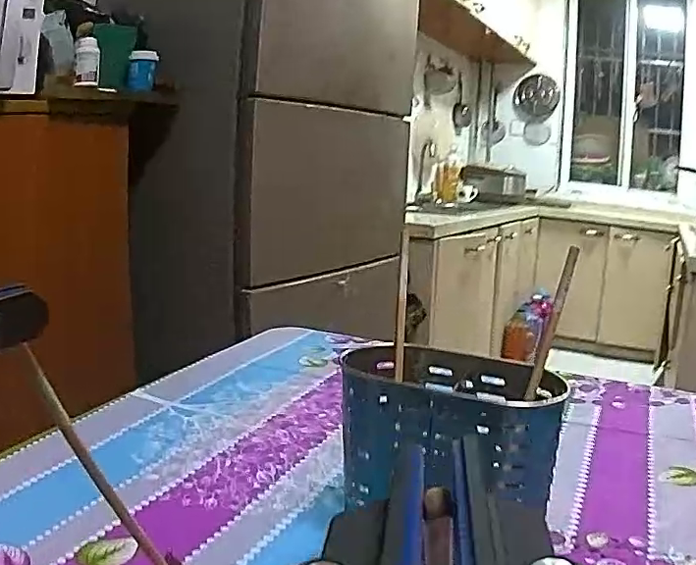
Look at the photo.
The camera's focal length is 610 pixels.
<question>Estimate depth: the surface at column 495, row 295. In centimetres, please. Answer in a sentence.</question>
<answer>From where the picture was taken, the surface at column 495, row 295 is about 259.3 cm away.</answer>
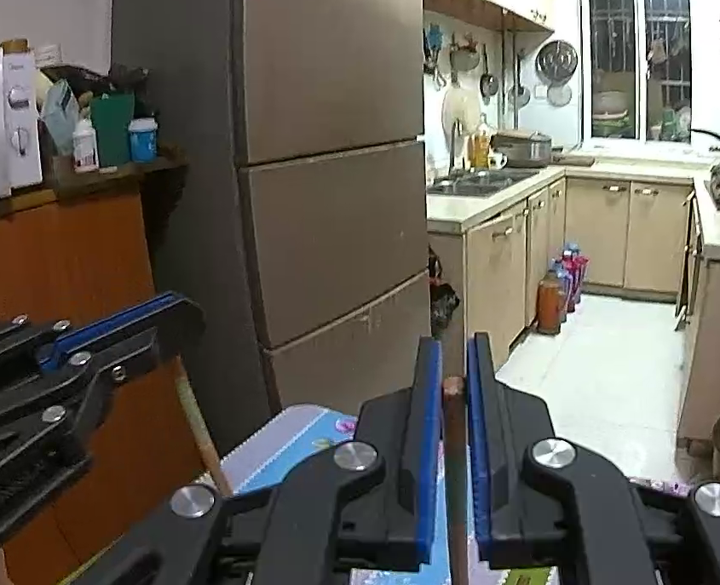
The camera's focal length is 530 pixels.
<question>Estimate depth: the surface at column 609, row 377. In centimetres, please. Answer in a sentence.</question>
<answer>From where the picture was taken, the surface at column 609, row 377 is about 214.3 cm away.</answer>
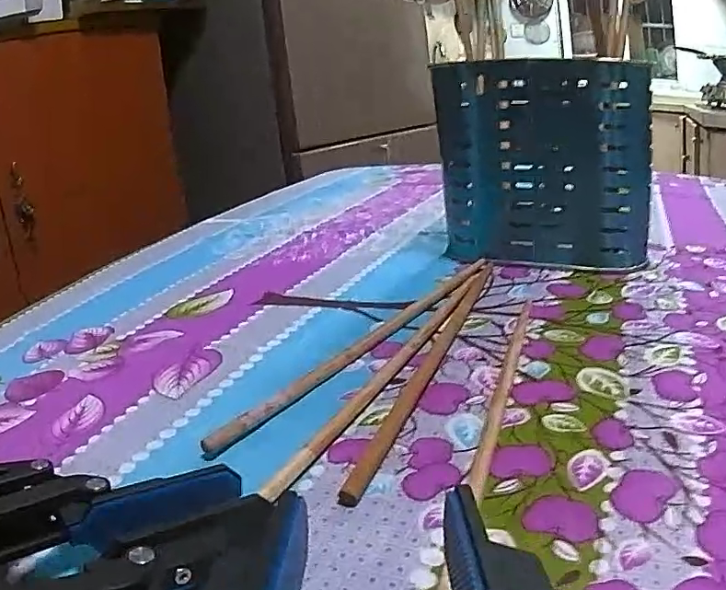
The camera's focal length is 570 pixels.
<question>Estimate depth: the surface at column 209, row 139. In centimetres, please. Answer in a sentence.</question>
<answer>From where the picture was taken, the surface at column 209, row 139 is about 118.1 cm away.</answer>
